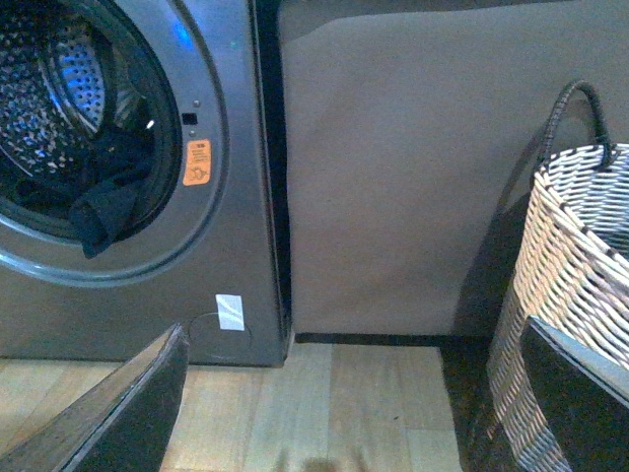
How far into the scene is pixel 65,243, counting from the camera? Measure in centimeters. About 56.0 cm
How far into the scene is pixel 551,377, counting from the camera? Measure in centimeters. About 8.9 cm
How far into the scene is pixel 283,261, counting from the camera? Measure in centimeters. About 55.6 cm
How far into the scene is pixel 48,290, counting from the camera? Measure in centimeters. About 59.0 cm
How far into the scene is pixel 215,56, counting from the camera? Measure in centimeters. About 38.1 cm
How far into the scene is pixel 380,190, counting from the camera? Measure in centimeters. About 43.9 cm
